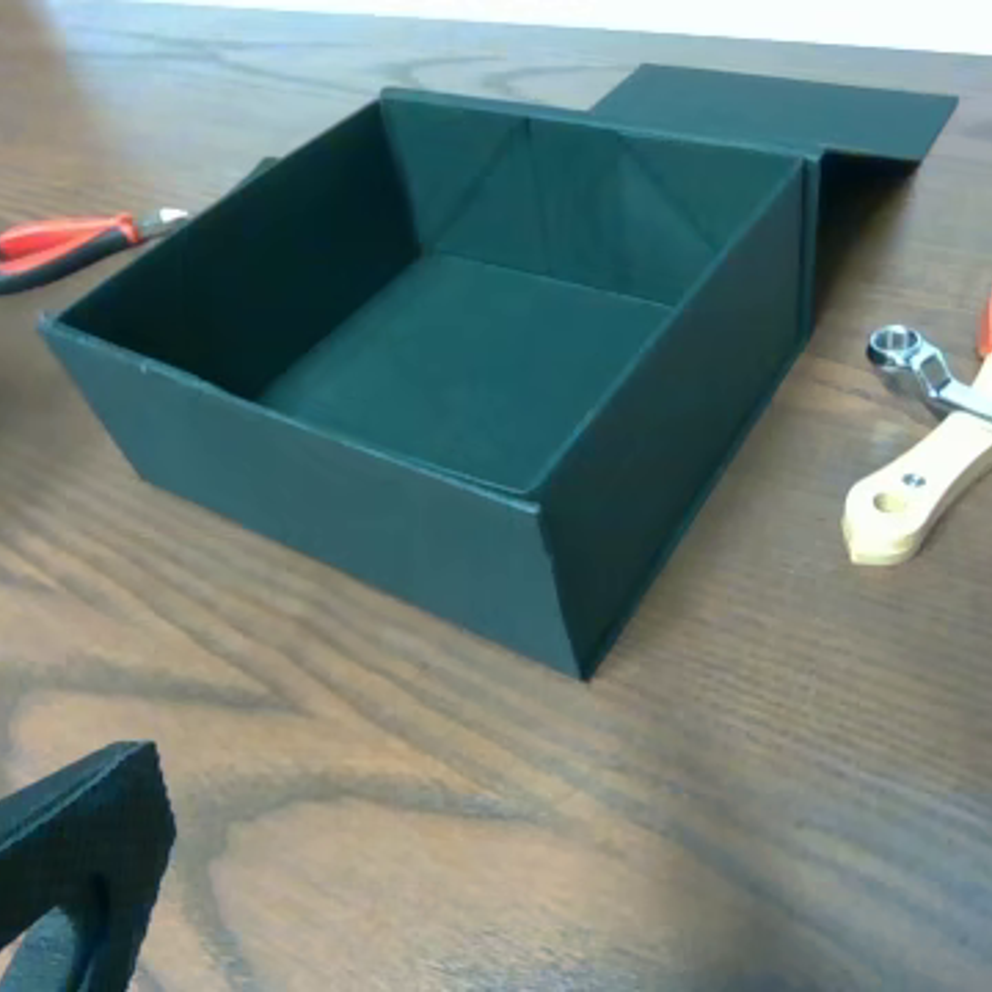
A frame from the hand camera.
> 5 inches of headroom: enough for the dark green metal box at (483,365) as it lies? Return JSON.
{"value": true}
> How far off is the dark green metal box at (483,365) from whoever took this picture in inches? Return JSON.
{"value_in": 14.6}
